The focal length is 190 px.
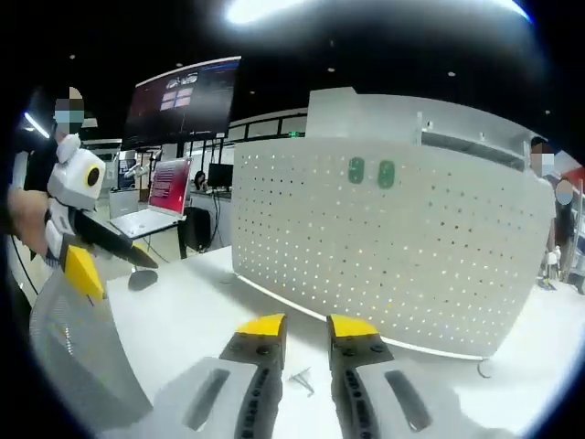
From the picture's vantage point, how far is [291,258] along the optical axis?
407 millimetres

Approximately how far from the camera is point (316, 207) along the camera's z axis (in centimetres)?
35.6

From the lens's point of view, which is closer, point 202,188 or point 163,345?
point 163,345

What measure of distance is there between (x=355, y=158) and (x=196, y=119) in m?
0.60

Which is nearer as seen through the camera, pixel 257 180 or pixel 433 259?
pixel 433 259

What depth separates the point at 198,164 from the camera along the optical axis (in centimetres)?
485.1

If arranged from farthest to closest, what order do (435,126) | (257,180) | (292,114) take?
1. (292,114)
2. (435,126)
3. (257,180)

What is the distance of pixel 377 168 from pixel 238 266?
43.6 cm

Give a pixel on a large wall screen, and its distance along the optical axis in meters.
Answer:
(183, 96), 0.521 meters

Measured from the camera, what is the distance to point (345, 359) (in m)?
0.06

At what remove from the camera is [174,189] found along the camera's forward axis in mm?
666

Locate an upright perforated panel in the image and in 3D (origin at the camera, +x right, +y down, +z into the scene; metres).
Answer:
(385, 247), at (0.135, 0.038, 0.299)

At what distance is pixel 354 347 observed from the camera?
71mm

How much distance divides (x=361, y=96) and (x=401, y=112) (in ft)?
2.29

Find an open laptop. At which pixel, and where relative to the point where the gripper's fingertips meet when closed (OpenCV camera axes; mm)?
[160, 201], offset (-667, -160, 573)

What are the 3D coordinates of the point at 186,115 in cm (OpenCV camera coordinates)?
(-44.5, -41.0, 54.3)

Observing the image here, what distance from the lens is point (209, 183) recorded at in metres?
2.65

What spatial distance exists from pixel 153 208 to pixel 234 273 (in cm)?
59.7

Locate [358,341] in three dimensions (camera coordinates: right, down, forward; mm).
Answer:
(26, 55, 76)

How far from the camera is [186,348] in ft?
0.79
